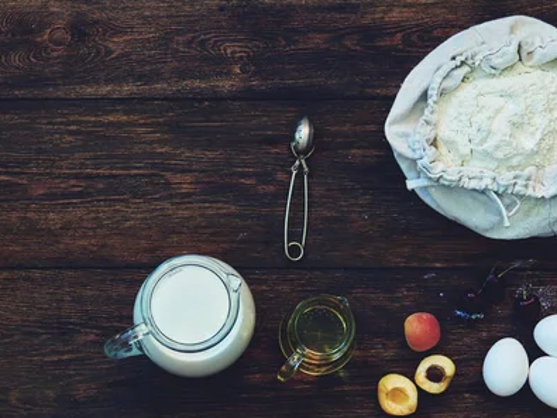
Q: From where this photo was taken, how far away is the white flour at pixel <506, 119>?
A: The depth is 1.18 m.
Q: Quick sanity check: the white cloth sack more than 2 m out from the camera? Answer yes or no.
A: no
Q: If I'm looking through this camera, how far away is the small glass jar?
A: The small glass jar sits about 1.21 m away.
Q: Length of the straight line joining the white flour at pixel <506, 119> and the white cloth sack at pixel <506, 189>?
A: About 0.07 m, straight-line.
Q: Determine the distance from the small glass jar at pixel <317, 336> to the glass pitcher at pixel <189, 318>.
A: It's about 0.15 m.
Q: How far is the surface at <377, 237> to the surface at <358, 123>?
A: Roughly 0.12 m.
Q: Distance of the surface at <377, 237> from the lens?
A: I'd estimate 1.24 m.
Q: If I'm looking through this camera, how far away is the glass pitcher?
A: About 1.14 m from the camera.
